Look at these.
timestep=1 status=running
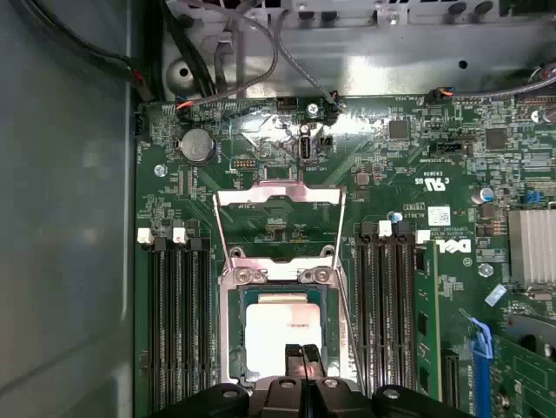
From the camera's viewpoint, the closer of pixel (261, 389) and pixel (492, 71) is pixel (261, 389).
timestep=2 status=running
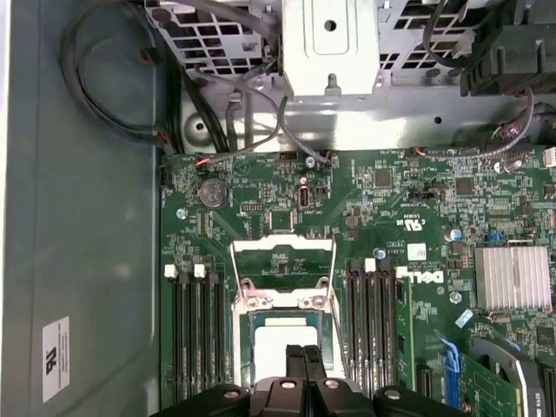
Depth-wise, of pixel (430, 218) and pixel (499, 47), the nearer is pixel (499, 47).
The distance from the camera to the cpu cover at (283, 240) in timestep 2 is 249 mm.
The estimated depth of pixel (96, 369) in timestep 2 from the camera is 171 mm.
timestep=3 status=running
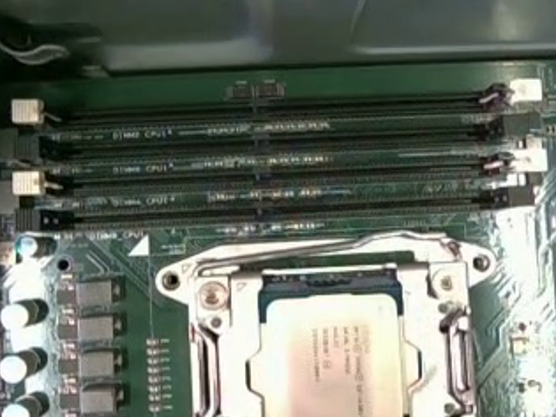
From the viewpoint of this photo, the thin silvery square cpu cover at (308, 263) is 210 mm away.
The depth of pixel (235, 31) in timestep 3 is 191 mm.
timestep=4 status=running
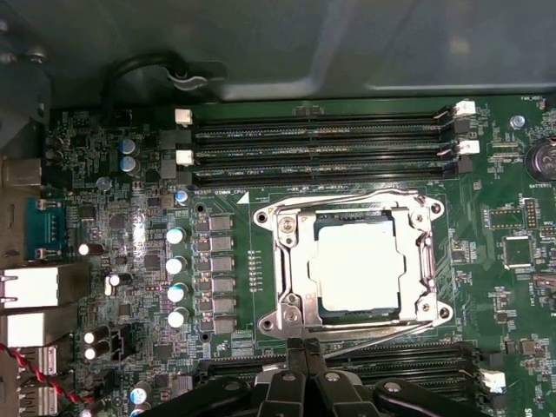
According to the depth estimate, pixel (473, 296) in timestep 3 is 212 mm from the camera.
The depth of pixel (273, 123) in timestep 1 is 220 mm.
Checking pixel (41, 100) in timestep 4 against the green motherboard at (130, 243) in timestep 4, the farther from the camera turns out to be the green motherboard at (130, 243) in timestep 4.
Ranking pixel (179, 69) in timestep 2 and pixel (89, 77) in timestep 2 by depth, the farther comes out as pixel (179, 69) in timestep 2.
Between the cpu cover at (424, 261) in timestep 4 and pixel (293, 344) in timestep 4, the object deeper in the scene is the cpu cover at (424, 261) in timestep 4.
